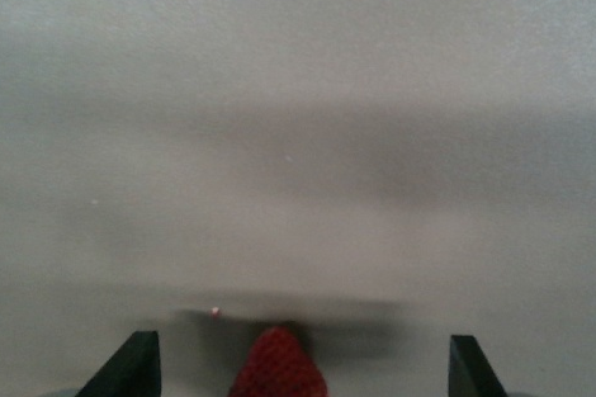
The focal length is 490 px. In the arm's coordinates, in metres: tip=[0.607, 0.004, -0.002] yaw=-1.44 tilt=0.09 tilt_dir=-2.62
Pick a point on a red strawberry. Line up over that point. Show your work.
Red strawberry: at (278, 395)
Where the gripper would land: (309, 344)
Offset right in the image: about -0.009 m
Offset up in the image: about -0.006 m
Image right, in the arm's axes = (cos(yaw), sin(yaw)) = (cos(-1.44), sin(-1.44)) = (0.130, -0.991)
Image up, in the arm's axes = (-sin(yaw), cos(yaw)) = (0.991, 0.130)
Move = offset right * image right + offset up * image up = -0.009 * (0.130, -0.991) + (-0.006) * (0.991, 0.130) = (-0.007, 0.008) m
Goal = tip + move = (0.607, 0.004) + (-0.007, 0.008) = (0.600, 0.012) m
Length of the move = sqrt((-0.007)^2 + 0.008^2) = 0.011 m
Lined up to begin with (within 0.02 m)? 0.011 < 0.02, so yes
